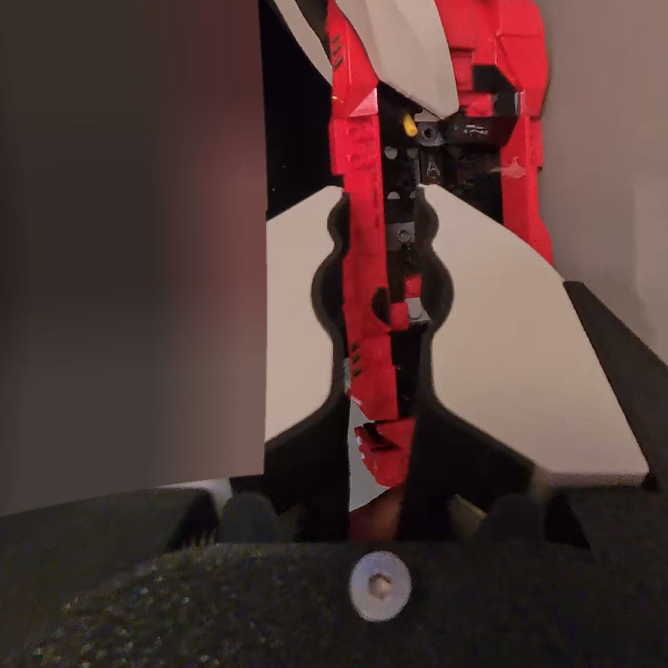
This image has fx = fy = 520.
**What's the camera's distance to pixel (455, 28) in cm? Format: JSON**
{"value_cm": 13.5}

**is pixel (611, 236) closer than 30 centimeters to the camera
Format: JSON**
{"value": true}

**Has pixel (603, 667) got more than 2 centimeters of space between it and the camera? Format: JSON**
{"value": true}

